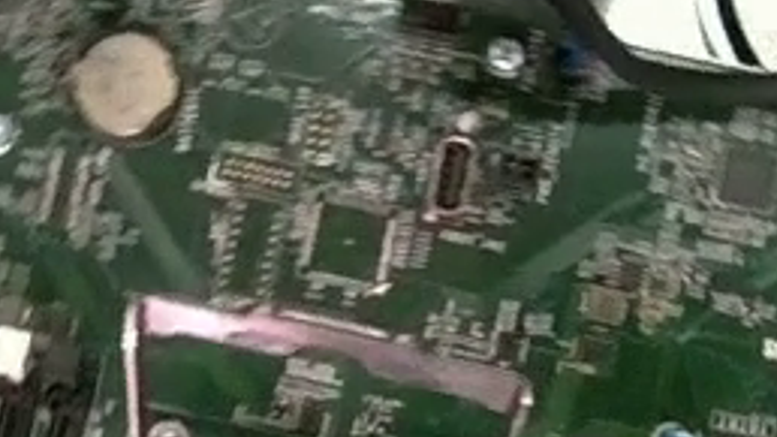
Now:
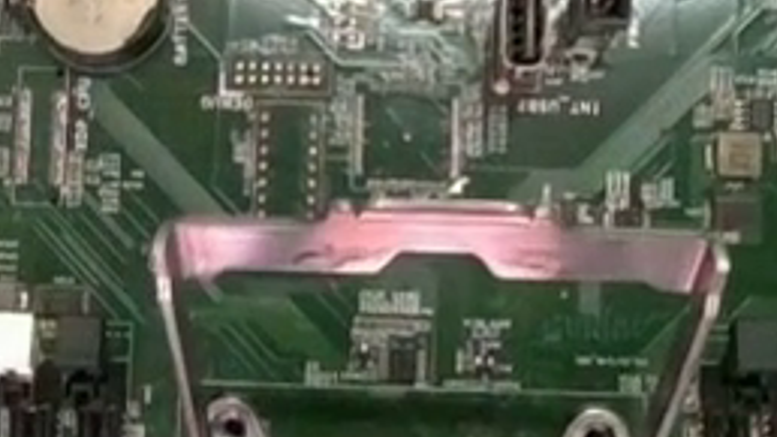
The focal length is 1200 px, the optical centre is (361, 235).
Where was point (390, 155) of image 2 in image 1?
[332, 254]
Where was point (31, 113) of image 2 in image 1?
[59, 168]
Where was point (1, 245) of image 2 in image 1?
[17, 268]
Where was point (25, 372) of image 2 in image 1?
[16, 376]
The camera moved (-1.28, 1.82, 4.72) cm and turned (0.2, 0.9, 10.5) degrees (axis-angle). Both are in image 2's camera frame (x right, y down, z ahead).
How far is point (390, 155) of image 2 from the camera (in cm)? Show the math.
In image 1: (332, 254)
Lens distortion: small
With the camera's turn undone = (332, 254) rotated by (-0.2, -0.9, -10.5) degrees = (318, 265)
Disparity in y = 265 - 155 = 110 px
Pixels from centre = 265 - 235 = 30 px
Depth = (focal length * move down - pixels from centre * move ahead) / disparity = (1200 * 1.82 - 30 * 4.72) / 110 = (2184 - 141.6) / 110 = 2042.4 / 110 = 18.6 cm
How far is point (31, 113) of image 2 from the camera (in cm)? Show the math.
In image 1: (59, 168)
Lens distortion: small
With the camera's turn undone = (59, 168) rotated by (-0.2, -0.9, -10.5) degrees = (32, 230)
Disparity in y = 230 - 113 = 117 px
Pixels from centre = 230 - 235 = -5 px
Depth = (focal length * move down - pixels from centre * move ahead) / disparity = (1200 * 1.82 - (-5) * 4.72) / 117 = (2184 - (-23.6)) / 117 = 2207.6 / 117 = 18.9 cm
